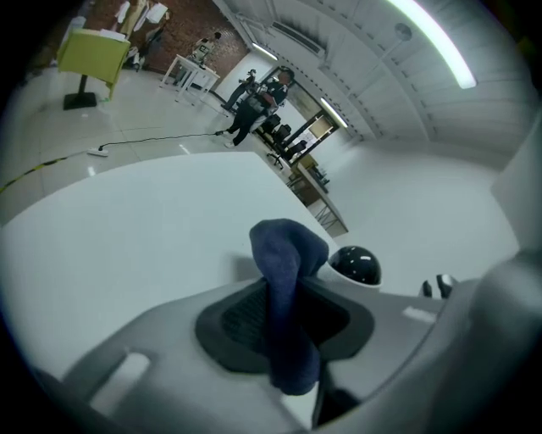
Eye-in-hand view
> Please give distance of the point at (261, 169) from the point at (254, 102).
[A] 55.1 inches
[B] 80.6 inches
B
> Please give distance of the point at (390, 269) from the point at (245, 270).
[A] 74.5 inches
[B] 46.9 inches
B
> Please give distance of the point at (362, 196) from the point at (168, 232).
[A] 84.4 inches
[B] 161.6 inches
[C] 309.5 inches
A
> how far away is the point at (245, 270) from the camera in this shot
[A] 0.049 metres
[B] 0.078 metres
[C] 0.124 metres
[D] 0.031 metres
C
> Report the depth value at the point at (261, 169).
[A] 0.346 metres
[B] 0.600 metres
A
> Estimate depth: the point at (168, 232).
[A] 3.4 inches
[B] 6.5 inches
A
